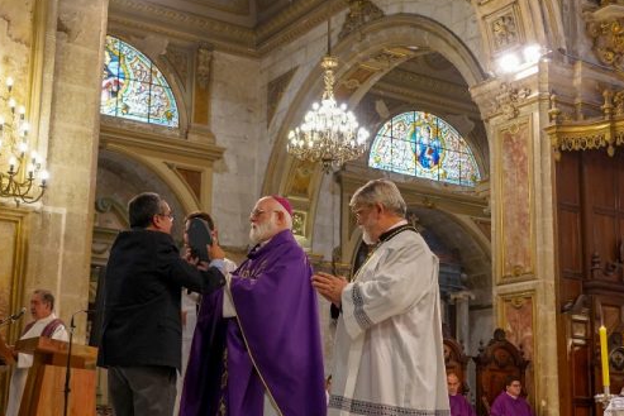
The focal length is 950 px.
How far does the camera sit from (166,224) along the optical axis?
4.32 meters

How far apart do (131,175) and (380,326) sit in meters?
14.0

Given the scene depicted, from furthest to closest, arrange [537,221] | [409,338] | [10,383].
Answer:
[537,221] → [10,383] → [409,338]

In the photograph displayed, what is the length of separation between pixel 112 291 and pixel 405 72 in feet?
51.3

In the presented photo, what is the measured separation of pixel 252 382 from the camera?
4195 mm

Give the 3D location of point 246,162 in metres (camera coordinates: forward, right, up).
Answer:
(18.11, -1.25, 0.87)

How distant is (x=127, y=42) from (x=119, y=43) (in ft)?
0.46

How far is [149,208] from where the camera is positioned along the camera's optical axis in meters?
4.28

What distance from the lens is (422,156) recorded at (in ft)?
65.1

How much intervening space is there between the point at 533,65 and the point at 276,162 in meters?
6.56

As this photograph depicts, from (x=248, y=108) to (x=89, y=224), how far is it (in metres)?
10.6

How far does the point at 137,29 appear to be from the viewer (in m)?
17.4

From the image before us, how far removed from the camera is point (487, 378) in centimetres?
1147

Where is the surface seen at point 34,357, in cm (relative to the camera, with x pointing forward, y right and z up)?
(629, -186, -100)

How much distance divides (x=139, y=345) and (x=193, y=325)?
0.89m

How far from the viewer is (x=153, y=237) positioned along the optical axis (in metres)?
4.15

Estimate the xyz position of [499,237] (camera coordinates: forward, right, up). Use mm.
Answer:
(12376, 2406, -377)

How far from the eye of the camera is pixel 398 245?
3.84m

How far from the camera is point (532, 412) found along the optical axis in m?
11.4

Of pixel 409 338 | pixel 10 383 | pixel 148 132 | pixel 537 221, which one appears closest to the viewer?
pixel 409 338

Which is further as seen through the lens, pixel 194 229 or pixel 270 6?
pixel 270 6

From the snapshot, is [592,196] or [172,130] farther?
[172,130]
